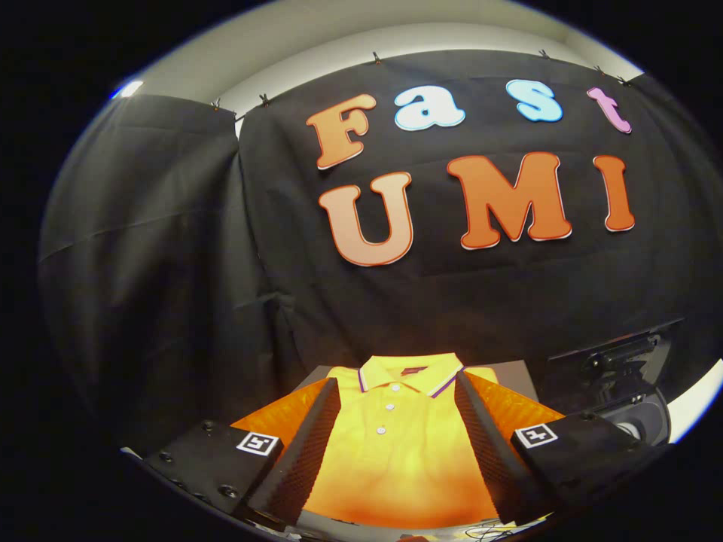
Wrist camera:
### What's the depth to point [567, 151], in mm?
459 mm

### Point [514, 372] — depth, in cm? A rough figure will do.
31 cm

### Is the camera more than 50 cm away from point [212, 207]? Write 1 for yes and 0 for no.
1

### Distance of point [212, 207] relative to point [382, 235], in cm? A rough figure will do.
58 cm

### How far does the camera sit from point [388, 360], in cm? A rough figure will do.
45 cm

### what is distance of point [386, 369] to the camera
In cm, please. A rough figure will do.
41 cm

